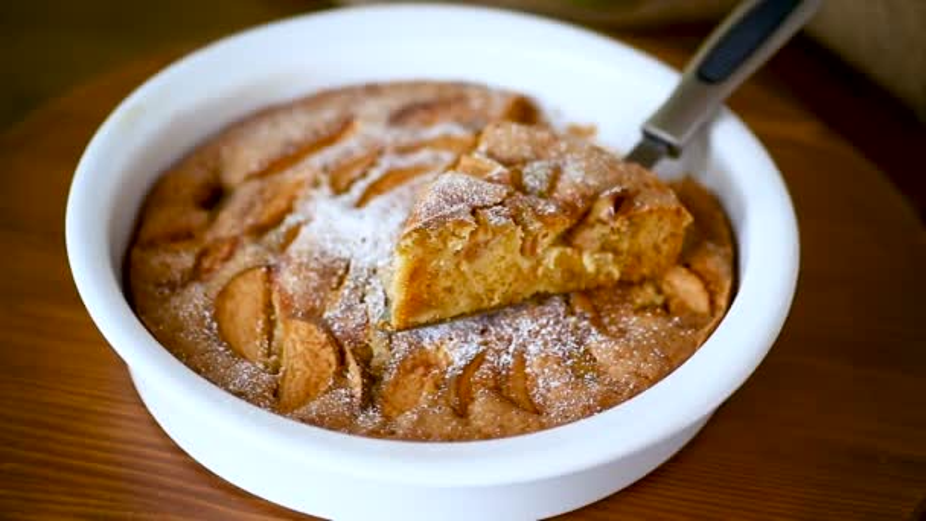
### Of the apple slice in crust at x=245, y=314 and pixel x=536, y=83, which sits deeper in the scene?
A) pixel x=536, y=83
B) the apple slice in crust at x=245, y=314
A)

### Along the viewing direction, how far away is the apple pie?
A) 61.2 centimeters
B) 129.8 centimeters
A)

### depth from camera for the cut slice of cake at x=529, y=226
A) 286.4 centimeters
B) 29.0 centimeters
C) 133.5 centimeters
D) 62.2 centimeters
D)

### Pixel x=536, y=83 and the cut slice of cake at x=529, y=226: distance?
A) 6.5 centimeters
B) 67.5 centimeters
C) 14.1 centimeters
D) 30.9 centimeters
C)

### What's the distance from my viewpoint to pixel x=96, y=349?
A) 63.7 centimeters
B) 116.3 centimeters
A)

